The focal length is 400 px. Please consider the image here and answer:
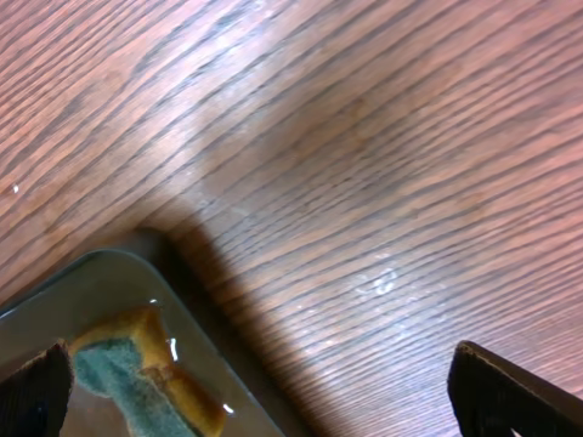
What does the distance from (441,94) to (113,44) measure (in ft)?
0.510

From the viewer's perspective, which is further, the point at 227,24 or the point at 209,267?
the point at 209,267

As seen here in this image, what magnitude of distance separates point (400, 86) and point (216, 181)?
99 millimetres

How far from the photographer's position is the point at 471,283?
22.3 cm

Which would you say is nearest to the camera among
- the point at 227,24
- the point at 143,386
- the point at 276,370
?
the point at 227,24

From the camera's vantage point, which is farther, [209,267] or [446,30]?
[209,267]

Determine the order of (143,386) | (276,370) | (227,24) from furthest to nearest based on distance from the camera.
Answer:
(276,370) > (143,386) > (227,24)

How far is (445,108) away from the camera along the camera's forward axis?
19.1cm

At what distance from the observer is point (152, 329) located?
0.213 m

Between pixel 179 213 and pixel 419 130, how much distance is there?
0.128m

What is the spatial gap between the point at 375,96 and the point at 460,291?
0.117 m

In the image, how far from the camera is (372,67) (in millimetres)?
184

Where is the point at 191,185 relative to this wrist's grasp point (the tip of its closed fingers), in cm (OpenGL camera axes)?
(-4.4, 5.2, -10.7)

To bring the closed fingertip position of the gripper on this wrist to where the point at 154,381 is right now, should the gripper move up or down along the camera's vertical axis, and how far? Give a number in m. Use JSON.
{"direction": "down", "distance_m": 0.054}

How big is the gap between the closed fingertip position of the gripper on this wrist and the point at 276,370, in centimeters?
15.9

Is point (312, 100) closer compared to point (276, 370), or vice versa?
point (312, 100)

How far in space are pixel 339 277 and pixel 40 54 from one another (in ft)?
0.620

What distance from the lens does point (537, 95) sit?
190 millimetres

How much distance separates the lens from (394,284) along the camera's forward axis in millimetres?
223

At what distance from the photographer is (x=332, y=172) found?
0.201 metres

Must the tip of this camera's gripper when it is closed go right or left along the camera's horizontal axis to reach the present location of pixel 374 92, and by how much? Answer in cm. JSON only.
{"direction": "right", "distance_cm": 4.7}

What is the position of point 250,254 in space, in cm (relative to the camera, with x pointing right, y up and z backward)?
(-2.3, -2.0, -21.6)

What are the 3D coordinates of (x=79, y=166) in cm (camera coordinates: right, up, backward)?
(-11.1, 2.7, -19.7)

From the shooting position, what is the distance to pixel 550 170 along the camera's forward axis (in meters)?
0.202

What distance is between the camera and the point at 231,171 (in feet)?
0.656

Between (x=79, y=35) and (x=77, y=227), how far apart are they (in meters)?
0.099

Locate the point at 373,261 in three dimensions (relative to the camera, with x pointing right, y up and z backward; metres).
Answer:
(0.044, -0.023, -0.218)
